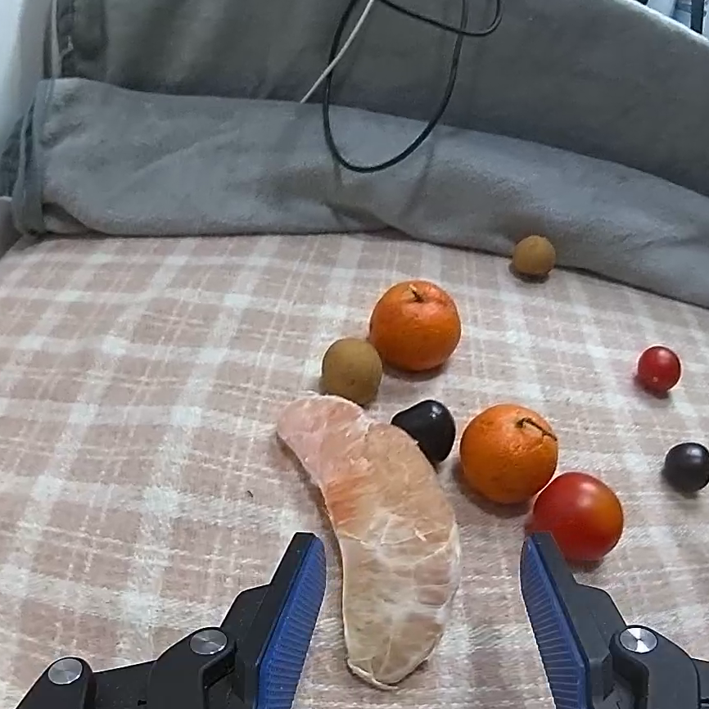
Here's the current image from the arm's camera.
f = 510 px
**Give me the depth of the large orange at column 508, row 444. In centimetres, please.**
I'd estimate 17.2 centimetres.

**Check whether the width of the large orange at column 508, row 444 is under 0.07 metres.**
Yes

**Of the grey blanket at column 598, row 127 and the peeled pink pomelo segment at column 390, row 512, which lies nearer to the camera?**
I'd say the peeled pink pomelo segment.

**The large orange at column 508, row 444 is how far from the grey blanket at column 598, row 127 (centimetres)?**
Estimated: 27.0 centimetres.

